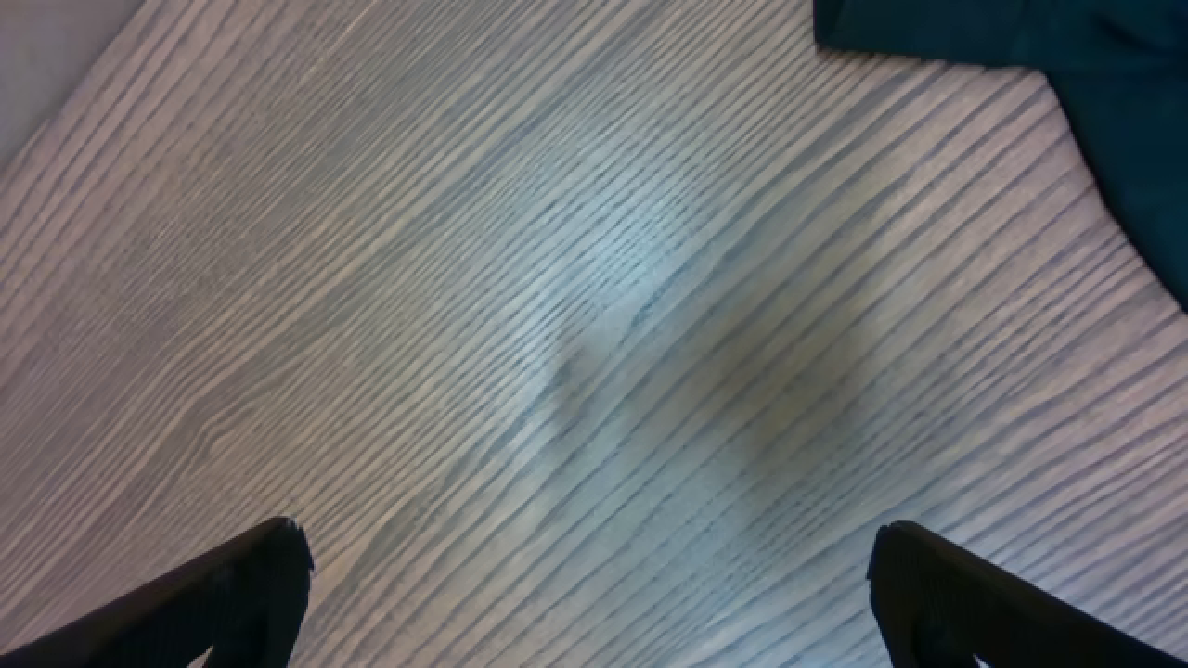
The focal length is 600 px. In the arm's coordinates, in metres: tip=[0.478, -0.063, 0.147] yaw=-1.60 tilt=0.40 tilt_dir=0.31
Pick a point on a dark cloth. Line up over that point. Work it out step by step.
Dark cloth: at (1107, 45)
Where the gripper would land: (643, 397)
Gap right in the image: about 0.161 m
Gap up in the image: about 0.129 m
Image right, in the arm's axes = (cos(yaw), sin(yaw)) = (cos(-1.60), sin(-1.60)) = (-0.029, -1.000)
Image up, in the arm's axes = (-sin(yaw), cos(yaw)) = (1.000, -0.029)
Move = gap right * image right + gap up * image up = 0.161 * (-0.029, -1.000) + 0.129 * (1.000, -0.029) = (0.124, -0.165) m
Target = tip + move = (0.478, -0.063) + (0.124, -0.165) = (0.602, -0.228) m
Distance to move = sqrt(0.124^2 + (-0.165)^2) = 0.206 m
Already lined up (within 0.02 m)? 0.206 >= 0.02, so no
